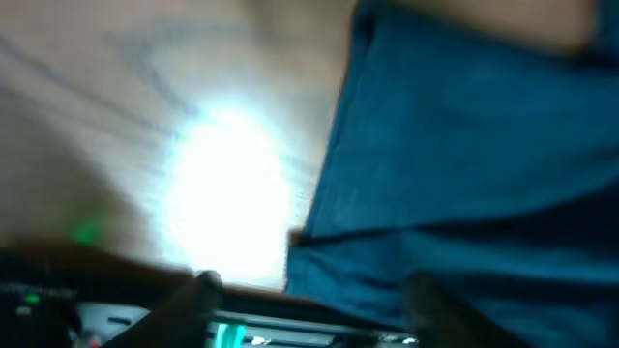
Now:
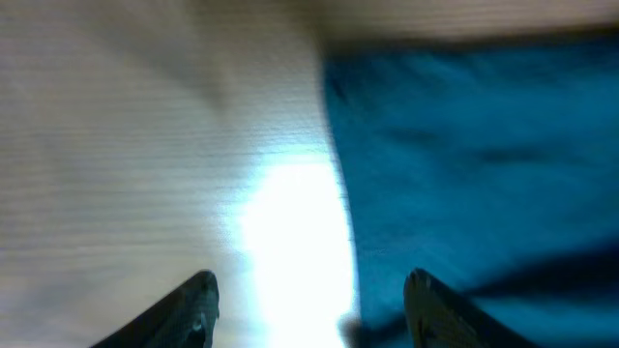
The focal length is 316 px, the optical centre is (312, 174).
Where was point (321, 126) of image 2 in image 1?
out of view
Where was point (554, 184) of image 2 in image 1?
[515, 82]
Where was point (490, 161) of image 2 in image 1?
[475, 29]
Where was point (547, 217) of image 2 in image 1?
[498, 116]
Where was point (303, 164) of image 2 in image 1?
out of view
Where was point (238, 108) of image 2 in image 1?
out of view
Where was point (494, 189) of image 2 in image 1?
[467, 62]
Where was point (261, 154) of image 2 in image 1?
out of view
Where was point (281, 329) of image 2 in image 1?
[225, 133]
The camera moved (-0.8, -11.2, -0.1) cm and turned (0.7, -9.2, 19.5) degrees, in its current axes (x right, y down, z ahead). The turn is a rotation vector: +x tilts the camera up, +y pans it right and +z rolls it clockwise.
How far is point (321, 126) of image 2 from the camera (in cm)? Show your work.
Match in image 1: out of view, so can't triangulate
Estimated depth ≈ 15.5 cm
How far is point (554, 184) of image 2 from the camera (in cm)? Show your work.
Match in image 1: (515, 82)
Lens distortion: small
Corrected for the turn = (515, 82) rotated by (-0.7, 9.2, -19.5) degrees = (544, -3)
Parallax in y = -3 - 184 = -187 px
Pixels from centre = -3 - 174 = -177 px
Depth = (focal length · move down - pixels from centre · move ahead) / parallax = (316 · (-11.2) - (-177) · (-0.1)) / (-187) = (-3539.2 - 17.7) / (-187) = -3556.9 / (-187) = 19.0 cm
